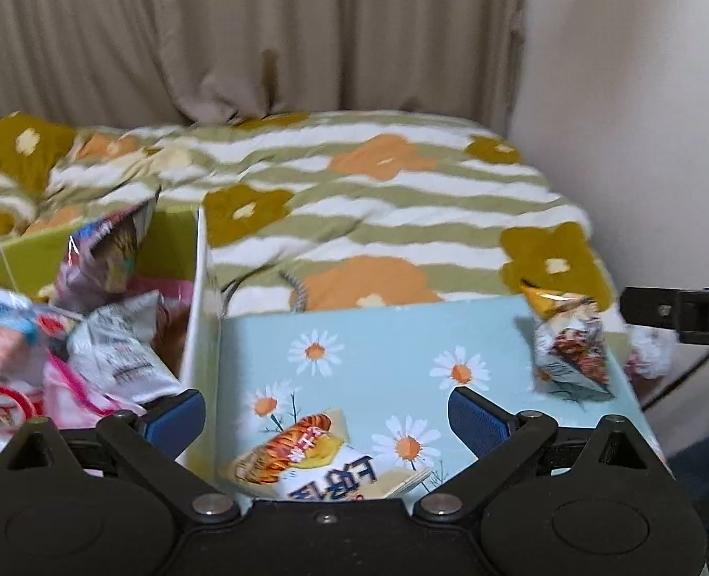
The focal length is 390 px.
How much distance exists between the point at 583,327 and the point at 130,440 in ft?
1.155

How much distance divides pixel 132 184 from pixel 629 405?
1099 mm

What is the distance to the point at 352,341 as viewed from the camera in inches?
14.89

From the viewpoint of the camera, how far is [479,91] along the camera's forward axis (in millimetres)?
1288

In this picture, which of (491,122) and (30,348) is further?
(491,122)

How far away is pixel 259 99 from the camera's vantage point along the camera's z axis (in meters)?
1.172

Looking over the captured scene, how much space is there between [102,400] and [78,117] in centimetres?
145.9

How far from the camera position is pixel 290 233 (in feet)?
2.431

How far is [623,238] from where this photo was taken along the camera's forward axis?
0.847 m

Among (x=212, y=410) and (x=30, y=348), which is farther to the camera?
(x=212, y=410)

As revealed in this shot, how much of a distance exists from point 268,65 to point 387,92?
1.460 ft

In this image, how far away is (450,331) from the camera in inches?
15.47

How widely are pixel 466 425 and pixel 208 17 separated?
130.2cm

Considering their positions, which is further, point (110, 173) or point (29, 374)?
point (110, 173)

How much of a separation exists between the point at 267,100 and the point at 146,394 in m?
1.236

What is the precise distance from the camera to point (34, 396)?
0.177 meters

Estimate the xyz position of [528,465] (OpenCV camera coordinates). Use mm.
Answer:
(41, 40, 75)

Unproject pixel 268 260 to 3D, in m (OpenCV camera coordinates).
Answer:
(-0.158, -0.052, 0.702)

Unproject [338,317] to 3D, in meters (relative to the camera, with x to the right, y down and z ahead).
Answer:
(-0.017, 0.030, 0.397)

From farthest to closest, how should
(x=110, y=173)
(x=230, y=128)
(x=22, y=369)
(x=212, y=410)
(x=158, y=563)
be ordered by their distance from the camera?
(x=230, y=128)
(x=110, y=173)
(x=212, y=410)
(x=22, y=369)
(x=158, y=563)

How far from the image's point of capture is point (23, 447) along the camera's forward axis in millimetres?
62

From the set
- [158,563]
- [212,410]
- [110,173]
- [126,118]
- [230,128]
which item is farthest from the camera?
[126,118]

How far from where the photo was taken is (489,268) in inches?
28.66
